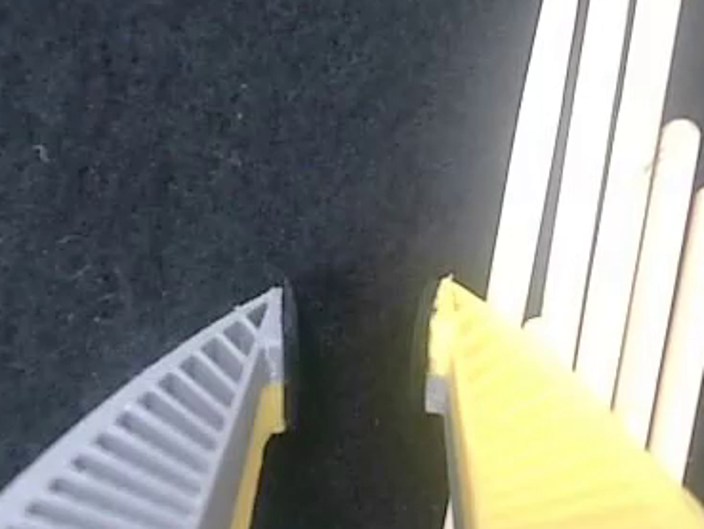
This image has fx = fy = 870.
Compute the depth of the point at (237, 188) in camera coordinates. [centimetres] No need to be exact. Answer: 12 cm
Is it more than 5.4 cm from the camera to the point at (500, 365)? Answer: Yes
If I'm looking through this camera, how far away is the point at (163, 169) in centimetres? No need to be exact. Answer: 12 cm
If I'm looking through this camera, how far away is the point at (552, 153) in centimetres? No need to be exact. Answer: 12 cm
